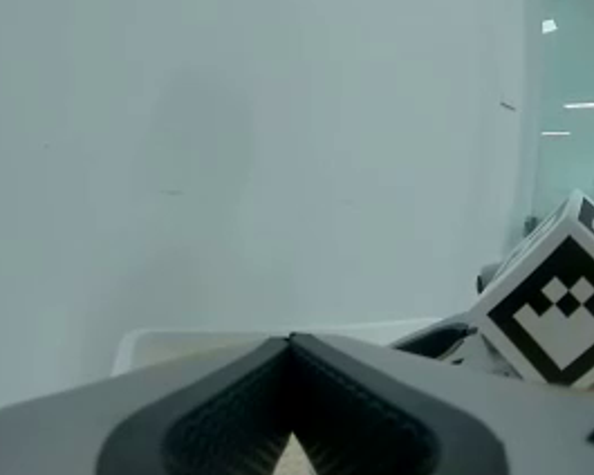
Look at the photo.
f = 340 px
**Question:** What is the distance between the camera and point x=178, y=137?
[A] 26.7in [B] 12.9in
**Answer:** A

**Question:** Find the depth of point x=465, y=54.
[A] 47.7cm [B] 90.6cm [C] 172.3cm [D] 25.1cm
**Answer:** B

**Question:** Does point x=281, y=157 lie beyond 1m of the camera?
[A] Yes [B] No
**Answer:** B

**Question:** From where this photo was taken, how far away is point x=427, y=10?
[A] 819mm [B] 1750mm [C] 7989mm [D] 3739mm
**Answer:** A

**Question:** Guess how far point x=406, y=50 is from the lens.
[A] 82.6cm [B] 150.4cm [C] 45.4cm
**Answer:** A

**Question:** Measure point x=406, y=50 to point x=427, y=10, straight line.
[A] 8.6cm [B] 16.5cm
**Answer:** B

